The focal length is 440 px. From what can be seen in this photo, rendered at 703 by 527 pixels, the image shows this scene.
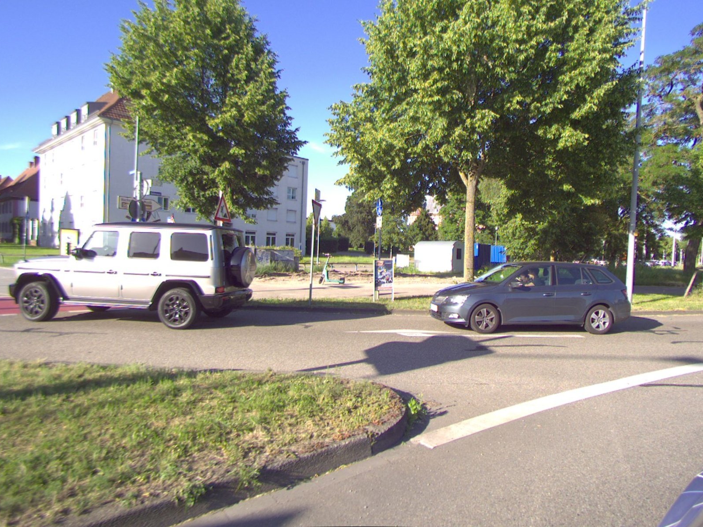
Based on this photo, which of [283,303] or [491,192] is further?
[491,192]

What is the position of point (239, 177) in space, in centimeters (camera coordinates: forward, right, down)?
(1870, -478, -353)

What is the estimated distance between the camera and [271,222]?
5196 cm

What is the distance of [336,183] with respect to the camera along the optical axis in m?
12.8

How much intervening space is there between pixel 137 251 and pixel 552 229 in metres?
21.1

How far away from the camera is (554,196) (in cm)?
1368

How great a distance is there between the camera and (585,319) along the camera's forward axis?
28.6 ft

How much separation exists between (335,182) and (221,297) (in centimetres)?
589

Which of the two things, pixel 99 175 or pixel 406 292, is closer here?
pixel 406 292

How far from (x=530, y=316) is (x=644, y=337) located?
7.14 ft

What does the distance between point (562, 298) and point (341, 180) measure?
22.5 ft

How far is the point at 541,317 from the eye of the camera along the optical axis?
8702 mm

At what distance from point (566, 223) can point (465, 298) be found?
20795 mm

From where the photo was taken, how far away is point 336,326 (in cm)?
867

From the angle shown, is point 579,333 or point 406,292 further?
point 406,292

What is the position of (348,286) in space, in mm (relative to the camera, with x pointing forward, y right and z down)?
(16791, -107, 860)

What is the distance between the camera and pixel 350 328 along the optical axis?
8.59 meters

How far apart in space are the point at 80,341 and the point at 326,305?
567 centimetres

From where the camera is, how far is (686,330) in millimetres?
9227

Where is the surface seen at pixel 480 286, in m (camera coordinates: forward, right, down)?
(8.63, 2.58, 0.45)

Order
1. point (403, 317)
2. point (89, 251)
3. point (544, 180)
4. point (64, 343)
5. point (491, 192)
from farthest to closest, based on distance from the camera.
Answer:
point (491, 192) → point (544, 180) → point (403, 317) → point (89, 251) → point (64, 343)

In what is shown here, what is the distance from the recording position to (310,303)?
446 inches

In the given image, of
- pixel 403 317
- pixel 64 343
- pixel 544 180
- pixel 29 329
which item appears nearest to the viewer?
pixel 64 343
